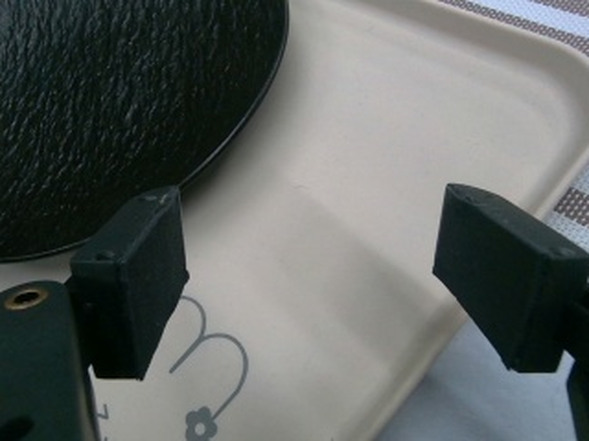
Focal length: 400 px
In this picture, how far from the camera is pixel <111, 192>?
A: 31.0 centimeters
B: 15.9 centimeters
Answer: B
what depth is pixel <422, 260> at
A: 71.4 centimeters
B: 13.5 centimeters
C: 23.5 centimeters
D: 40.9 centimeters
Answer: B
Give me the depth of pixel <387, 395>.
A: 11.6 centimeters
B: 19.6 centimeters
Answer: A
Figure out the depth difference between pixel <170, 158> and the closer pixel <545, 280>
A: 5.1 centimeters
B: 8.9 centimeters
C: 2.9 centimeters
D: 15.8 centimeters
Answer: B
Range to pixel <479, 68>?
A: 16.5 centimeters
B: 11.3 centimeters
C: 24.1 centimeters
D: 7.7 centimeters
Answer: A
